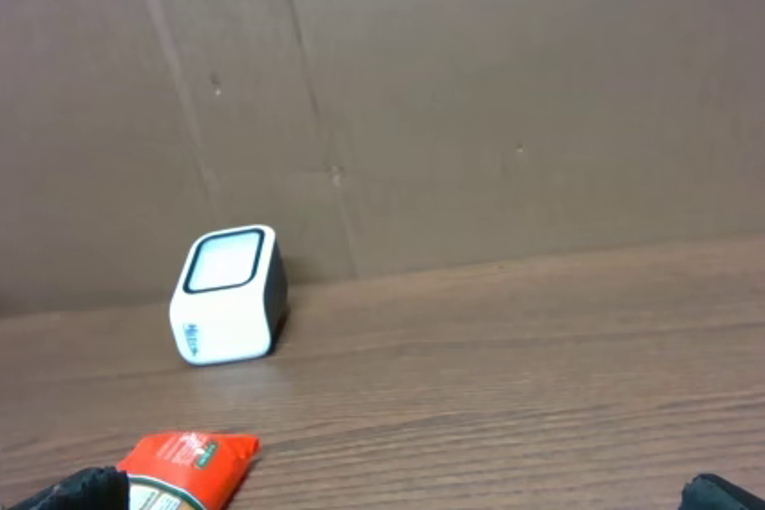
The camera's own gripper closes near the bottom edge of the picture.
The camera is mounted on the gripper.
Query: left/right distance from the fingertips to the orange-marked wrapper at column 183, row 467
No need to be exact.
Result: 13 cm left
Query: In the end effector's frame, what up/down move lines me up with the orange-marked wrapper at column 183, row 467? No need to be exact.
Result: 18 cm down
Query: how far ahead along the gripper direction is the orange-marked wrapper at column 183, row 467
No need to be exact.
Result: 21 cm
